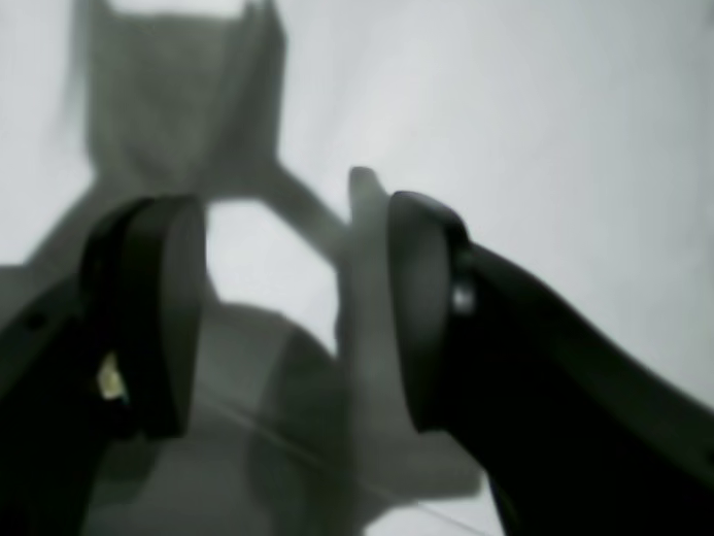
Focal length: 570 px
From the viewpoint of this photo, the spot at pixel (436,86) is 14.8 cm away.
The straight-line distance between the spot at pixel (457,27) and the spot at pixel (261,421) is 11.3 cm.
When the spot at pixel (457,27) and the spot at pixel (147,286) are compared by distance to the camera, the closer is the spot at pixel (147,286).
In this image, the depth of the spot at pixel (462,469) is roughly 17.0 cm.
